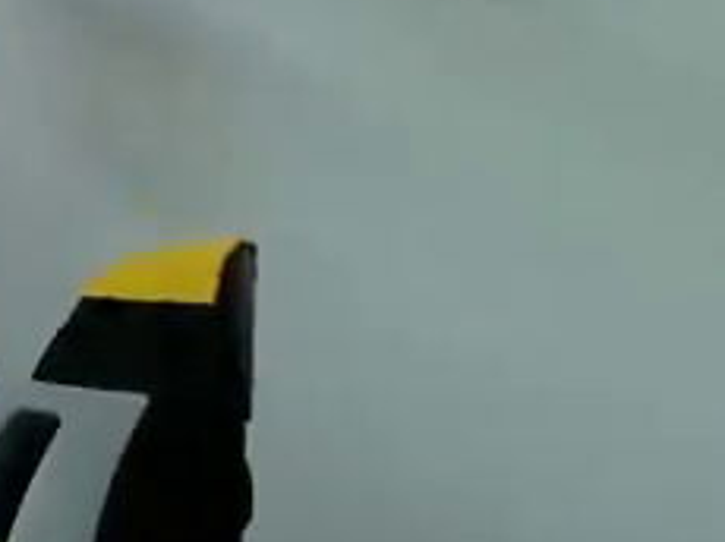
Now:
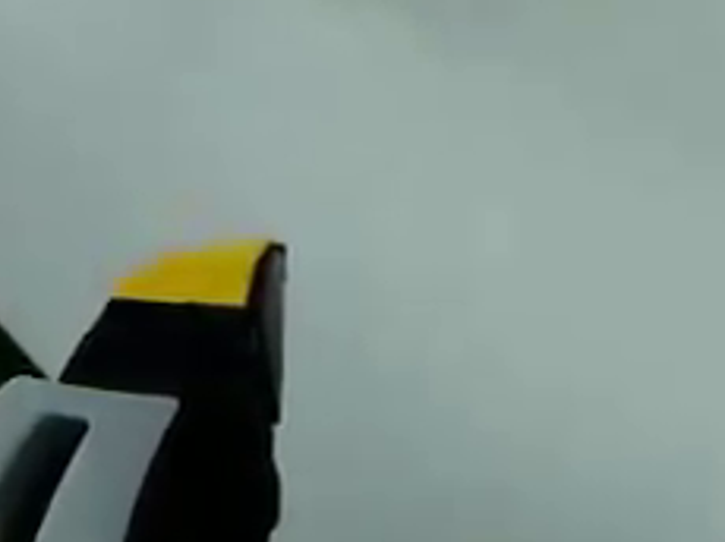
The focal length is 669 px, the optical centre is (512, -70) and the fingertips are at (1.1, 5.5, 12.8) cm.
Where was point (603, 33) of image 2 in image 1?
[571, 98]
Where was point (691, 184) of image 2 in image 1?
[663, 233]
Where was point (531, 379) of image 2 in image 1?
[509, 415]
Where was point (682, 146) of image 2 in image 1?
[652, 199]
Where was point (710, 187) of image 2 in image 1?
[681, 235]
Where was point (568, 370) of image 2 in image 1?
[547, 406]
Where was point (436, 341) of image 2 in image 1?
[415, 379]
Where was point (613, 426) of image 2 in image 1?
[592, 459]
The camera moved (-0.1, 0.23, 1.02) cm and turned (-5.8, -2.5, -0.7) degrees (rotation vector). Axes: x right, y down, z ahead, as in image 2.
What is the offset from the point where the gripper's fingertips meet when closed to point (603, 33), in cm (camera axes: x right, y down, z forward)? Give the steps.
Same point in image 1: (571, 98)
Lens distortion: small
Corrected for the turn = (571, 98) rotated by (5.8, 2.5, 0.7) degrees = (597, 29)
Shift in x = 597 − 603 = -6 px, too small to triangulate
Estimated depth ≈ 29.1 cm
Right of the camera = (x − centre x) × depth / focal length = (603 − 512) × 29.1 / 669 = 4.0 cm
Down from the camera = (y − centre y) × depth / focal length = (33 − (-70)) × 29.1 / 669 = 4.5 cm
From the fingertips = (right, down, depth) − fingertips = (4.0, 4.5, 29.1) − (1.1, 5.5, 12.8) = (2.9, -1.0, 16.3) cm
Would the fingertips close on that exact spot? no
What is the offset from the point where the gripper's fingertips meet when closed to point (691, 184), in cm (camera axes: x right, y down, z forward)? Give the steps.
Same point in image 1: (663, 233)
Lens distortion: too large to triangulate
Estimated depth ≈ 22.9 cm
Right of the camera ≈ 6.7 cm
Down from the camera ≈ 9.4 cm
From the fingertips = (right, down, depth) − fingertips = (6.7, 9.4, 22.9) − (1.1, 5.5, 12.8) = (5.6, 3.9, 10.1) cm
Would the fingertips close on that exact spot? no
